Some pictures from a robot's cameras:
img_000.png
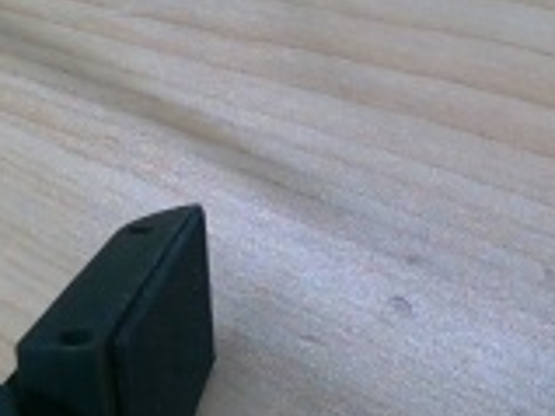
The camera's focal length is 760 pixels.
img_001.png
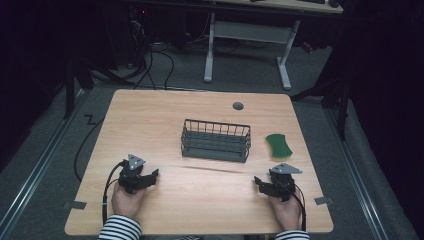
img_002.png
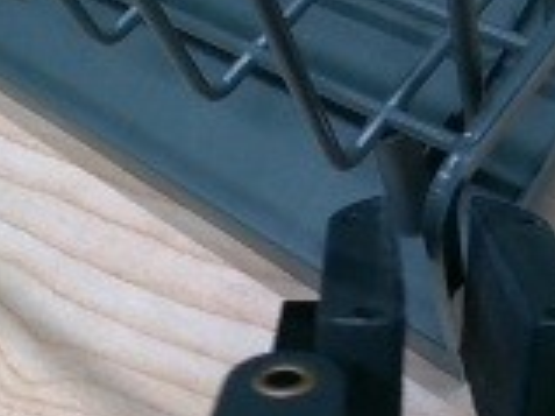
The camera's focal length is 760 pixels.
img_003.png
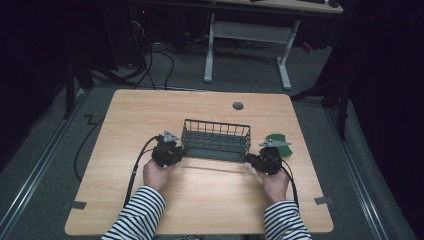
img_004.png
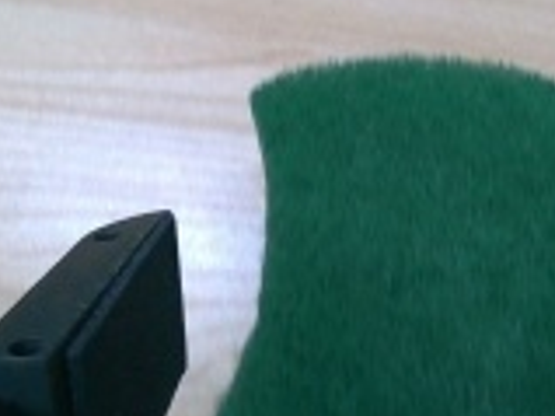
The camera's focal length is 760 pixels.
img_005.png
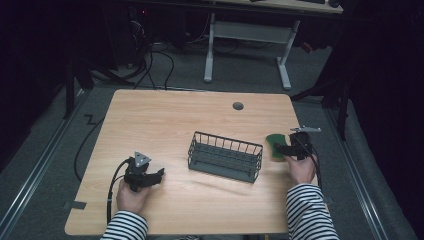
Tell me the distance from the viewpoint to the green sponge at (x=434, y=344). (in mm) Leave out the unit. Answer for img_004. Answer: 120
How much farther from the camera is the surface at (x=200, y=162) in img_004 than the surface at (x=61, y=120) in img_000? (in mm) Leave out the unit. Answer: 46
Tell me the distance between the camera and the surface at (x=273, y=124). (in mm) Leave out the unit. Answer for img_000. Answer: 127
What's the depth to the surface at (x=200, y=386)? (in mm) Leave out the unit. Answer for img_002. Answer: 148
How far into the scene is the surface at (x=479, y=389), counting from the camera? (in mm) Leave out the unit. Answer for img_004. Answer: 116
